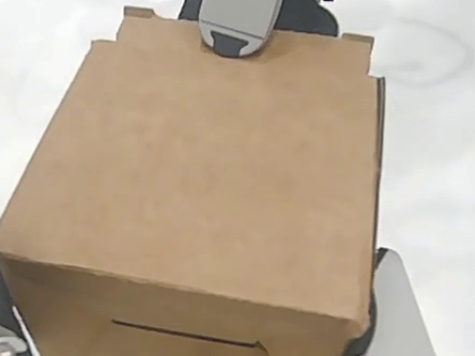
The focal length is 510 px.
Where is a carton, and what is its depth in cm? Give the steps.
Position in the image: (200, 196)
Edge pixels: (9, 200), (375, 244)
Size in pixels = sqrt((375 - 9)**2 + (244 - 200)**2) = 369 px
Real size ~ 8.1 cm
Depth = focal length * real size / size in pixels = 510 * 8.1 / 369 = 11.2 cm
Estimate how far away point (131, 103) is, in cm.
13.3
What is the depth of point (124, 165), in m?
0.121
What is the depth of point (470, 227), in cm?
21.5
